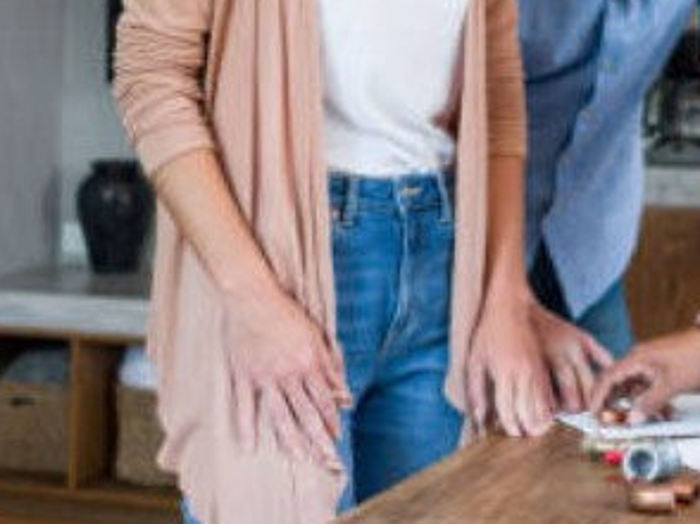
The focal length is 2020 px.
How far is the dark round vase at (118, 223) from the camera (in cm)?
505.5
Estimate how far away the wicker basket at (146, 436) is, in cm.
466.4
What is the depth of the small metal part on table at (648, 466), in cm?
156.4
